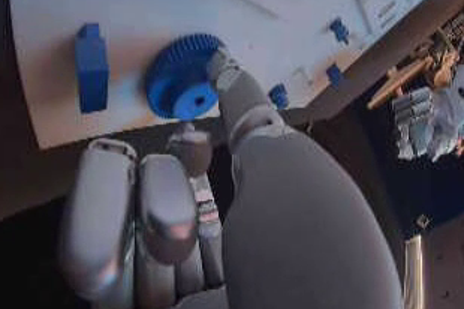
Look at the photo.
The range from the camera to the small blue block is 6cm.
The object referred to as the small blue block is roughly 3cm long.
